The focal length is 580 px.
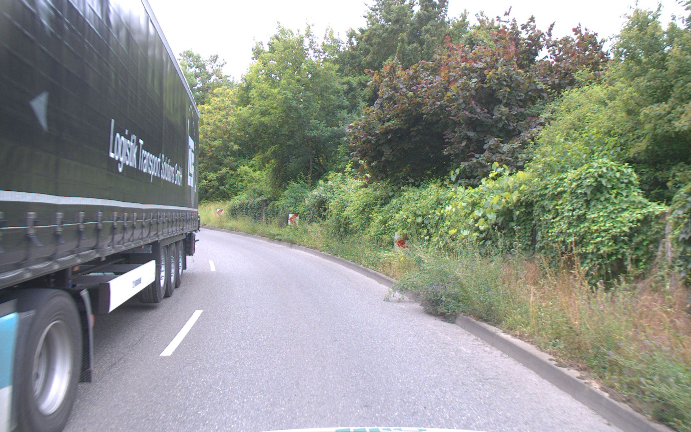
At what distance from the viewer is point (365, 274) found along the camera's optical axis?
14.6 metres

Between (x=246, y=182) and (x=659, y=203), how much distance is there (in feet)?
122

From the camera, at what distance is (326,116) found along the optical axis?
105 feet

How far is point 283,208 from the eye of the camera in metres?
29.5

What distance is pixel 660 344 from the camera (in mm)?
4275

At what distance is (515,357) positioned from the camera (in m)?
6.30

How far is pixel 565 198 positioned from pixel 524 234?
55.0 inches

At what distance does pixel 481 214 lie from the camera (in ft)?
33.6

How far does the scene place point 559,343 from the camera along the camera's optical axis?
6137 millimetres

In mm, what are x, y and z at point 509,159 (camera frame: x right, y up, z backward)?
(3169, 1016, -11650)

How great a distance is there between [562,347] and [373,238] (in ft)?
35.2

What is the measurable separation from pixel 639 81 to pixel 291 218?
21001mm

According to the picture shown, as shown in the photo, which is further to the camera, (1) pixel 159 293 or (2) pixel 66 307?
(1) pixel 159 293

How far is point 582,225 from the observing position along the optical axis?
24.5ft

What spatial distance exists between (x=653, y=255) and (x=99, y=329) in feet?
19.5

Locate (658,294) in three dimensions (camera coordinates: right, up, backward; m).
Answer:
(2.98, -0.76, -5.63)

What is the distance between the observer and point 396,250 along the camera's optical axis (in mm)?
12782

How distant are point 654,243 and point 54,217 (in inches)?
244

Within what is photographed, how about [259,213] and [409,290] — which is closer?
[409,290]

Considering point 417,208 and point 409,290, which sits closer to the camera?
point 409,290

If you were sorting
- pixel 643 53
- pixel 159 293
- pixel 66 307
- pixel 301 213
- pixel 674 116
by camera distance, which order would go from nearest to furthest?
1. pixel 66 307
2. pixel 674 116
3. pixel 643 53
4. pixel 159 293
5. pixel 301 213

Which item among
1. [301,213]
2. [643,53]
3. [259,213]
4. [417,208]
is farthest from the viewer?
[259,213]

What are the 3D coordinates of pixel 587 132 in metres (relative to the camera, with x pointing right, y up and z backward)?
(3.81, 1.23, -9.36)
